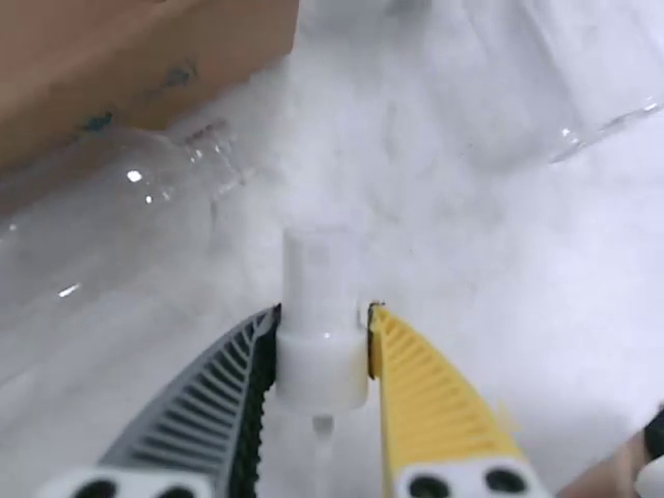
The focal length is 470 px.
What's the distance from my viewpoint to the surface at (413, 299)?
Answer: 168 mm
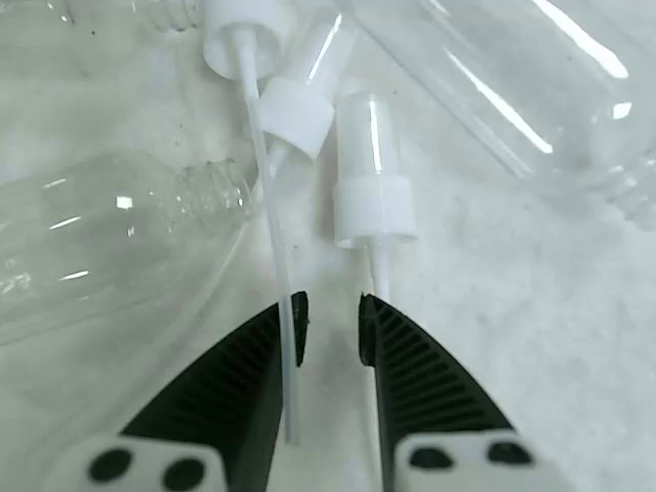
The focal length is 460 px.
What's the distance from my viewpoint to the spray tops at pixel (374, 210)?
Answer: 123 mm
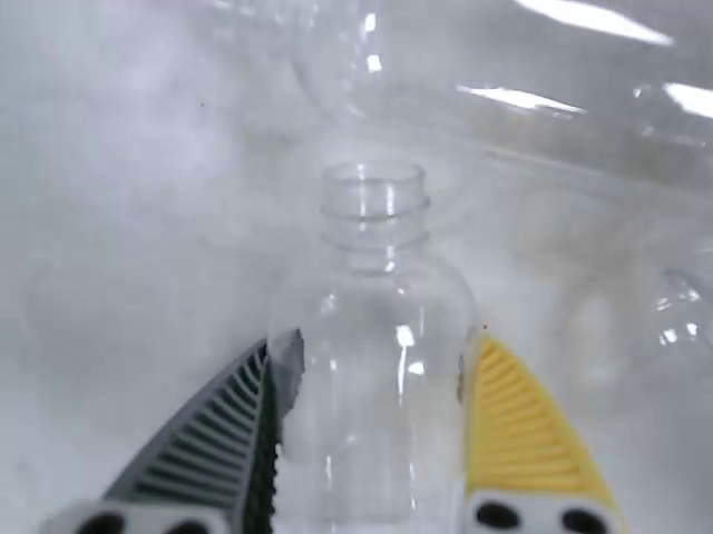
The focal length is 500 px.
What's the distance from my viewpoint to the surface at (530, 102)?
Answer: 119 mm
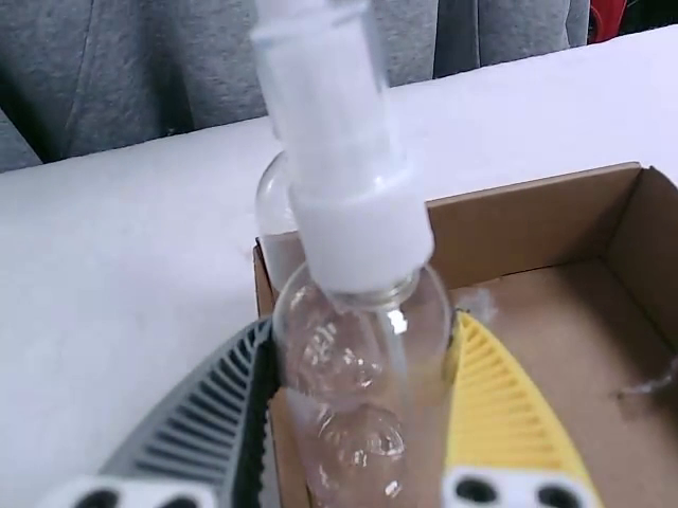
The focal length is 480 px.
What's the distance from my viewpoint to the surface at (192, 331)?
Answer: 212 mm
